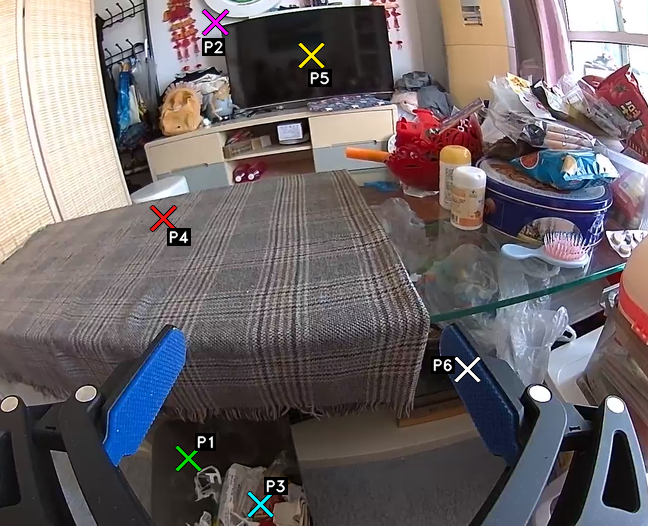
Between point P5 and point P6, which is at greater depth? Point P5
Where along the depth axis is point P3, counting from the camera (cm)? 36.0 centimeters
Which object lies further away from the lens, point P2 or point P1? Point P2
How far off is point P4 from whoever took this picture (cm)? 59.8 centimeters
